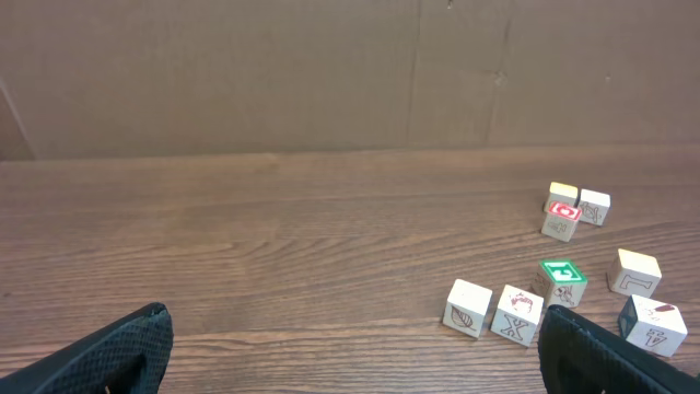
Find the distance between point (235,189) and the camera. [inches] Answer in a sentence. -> The camera is 19.6 inches from point (235,189).
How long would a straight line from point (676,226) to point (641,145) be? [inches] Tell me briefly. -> Estimated: 11.8 inches.
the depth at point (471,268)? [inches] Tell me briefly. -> Looks like 14.1 inches.
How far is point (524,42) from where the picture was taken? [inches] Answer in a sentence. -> I'd estimate 21.7 inches.
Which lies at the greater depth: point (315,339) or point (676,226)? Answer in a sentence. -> It's point (676,226).
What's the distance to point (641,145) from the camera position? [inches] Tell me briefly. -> Around 25.6 inches.
